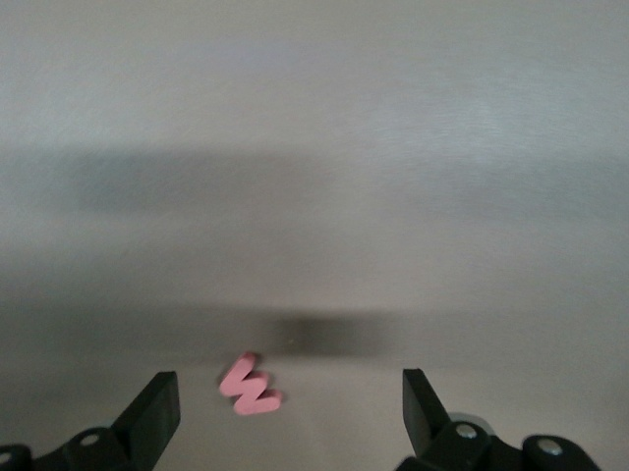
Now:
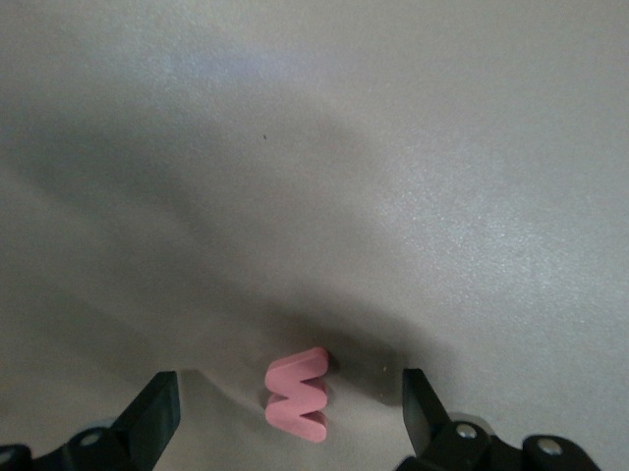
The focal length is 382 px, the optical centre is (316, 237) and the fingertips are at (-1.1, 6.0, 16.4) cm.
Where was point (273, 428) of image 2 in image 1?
[243, 416]
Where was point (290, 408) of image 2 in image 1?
[247, 399]
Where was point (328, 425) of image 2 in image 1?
[280, 394]
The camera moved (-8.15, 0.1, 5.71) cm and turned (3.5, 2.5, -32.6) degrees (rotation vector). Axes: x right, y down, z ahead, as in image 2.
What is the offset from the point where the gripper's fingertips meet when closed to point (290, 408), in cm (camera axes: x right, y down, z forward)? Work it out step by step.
Match in image 1: (247, 399)
Lens distortion: small
Corrected for the turn = (247, 399) rotated by (-3.5, -2.5, 32.6) degrees = (142, 358)
Disparity in x = 142 - 290 = -148 px
Pixels from centre = 142 - 316 = -174 px
Depth = (focal length * move right - pixels from centre * move ahead) / disparity = (382 * (-8.15) - (-174) * 5.71) / (-148) = (-3113.3 - (-993.54)) / (-148) = -2119.76 / (-148) = 14.3 cm
Right of the camera = (x - centre x) * depth / focal length = (290 - 316) * 14.3 / 382 = -1.0 cm
Down from the camera = (y - centre y) * depth / focal length = (408 - 237) * 14.3 / 382 = 6.4 cm
From the fingertips = (right, down, depth) - fingertips = (-1.0, 6.4, 14.3) - (-1.1, 6.0, 16.4) = (0.1, 0.4, -2.1) cm
Is that point where the fingertips would close? yes
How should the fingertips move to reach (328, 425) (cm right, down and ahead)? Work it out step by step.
Match in image 1: (280, 394)
Lens distortion: small
Corrected for the turn = (280, 394) rotated by (-3.5, -2.5, 32.6) degrees = (174, 372)
Disparity in x = 174 - 328 = -154 px
Pixels from centre = 174 - 316 = -142 px
Depth = (focal length * move right - pixels from centre * move ahead) / disparity = (382 * (-8.15) - (-142) * 5.71) / (-154) = (-3113.3 - (-810.82)) / (-154) = -2302.48 / (-154) = 15.0 cm
Right of the camera = (x - centre x) * depth / focal length = (328 - 316) * 15.0 / 382 = 0.5 cm
Down from the camera = (y - centre y) * depth / focal length = (425 - 237) * 15.0 / 382 = 7.4 cm
From the fingertips = (right, down, depth) - fingertips = (0.5, 7.4, 15.0) - (-1.1, 6.0, 16.4) = (1.6, 1.4, -1.4) cm
Is that point where the fingertips would close? maybe
